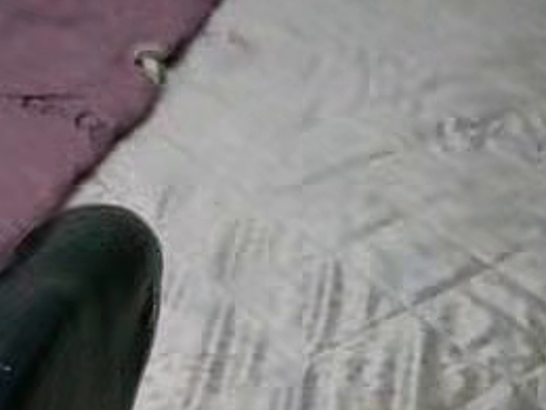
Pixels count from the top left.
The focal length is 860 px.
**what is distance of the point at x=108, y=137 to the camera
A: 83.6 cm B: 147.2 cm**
A

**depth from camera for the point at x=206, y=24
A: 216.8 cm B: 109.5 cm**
B

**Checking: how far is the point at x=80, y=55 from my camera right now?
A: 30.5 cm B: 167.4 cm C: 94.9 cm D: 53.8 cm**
C

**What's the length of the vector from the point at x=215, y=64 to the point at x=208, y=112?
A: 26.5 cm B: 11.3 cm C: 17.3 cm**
B

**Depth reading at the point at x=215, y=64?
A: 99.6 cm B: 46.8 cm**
A

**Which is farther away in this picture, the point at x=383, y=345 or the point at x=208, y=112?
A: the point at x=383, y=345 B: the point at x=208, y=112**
B

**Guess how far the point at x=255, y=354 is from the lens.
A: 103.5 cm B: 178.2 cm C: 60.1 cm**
C

